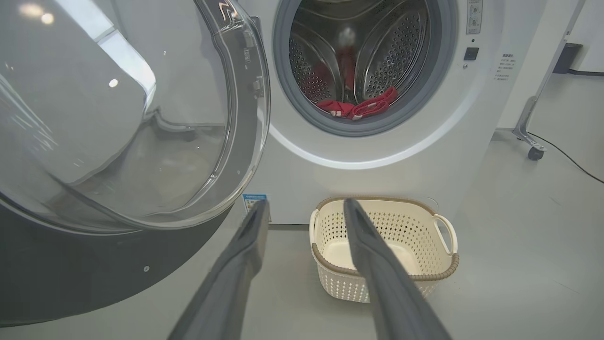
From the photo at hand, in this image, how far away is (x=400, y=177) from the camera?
51.8 cm

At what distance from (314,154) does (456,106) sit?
295mm

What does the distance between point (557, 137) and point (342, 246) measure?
50.42 inches

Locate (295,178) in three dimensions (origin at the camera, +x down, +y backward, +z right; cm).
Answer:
(3.0, -54.1, -1.2)

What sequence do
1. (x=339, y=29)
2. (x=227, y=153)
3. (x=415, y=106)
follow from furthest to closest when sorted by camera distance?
1. (x=339, y=29)
2. (x=415, y=106)
3. (x=227, y=153)

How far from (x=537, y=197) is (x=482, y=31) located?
688 millimetres

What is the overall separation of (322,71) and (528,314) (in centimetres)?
77.3

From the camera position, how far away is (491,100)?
410 millimetres

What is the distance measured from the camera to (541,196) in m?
0.734

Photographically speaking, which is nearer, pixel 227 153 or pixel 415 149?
pixel 227 153

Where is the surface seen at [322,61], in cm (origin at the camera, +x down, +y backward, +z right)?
(-33.0, -72.1, 6.8)

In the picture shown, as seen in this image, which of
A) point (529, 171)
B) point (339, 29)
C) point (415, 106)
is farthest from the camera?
point (529, 171)

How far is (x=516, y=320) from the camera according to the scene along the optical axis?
427 millimetres

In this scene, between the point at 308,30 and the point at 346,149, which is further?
the point at 308,30

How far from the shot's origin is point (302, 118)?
0.480 meters

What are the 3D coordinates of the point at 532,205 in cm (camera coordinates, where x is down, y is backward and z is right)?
(12.2, -70.2, 73.8)

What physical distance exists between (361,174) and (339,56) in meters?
0.400

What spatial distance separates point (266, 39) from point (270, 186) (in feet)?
1.031

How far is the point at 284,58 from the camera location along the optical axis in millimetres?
416

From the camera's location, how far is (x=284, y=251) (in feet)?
1.912

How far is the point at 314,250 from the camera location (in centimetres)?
40.7

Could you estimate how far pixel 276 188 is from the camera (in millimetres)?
562

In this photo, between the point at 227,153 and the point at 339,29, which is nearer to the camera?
the point at 227,153
